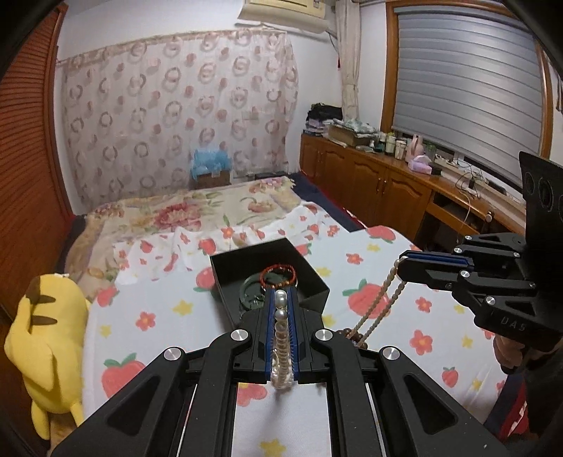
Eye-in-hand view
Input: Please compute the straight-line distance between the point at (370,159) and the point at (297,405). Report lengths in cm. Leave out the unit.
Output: 162.9
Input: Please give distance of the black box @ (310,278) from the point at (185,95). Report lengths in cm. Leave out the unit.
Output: 196.0
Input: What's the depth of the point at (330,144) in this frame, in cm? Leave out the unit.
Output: 181.8
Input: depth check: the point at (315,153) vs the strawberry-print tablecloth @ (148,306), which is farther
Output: point at (315,153)
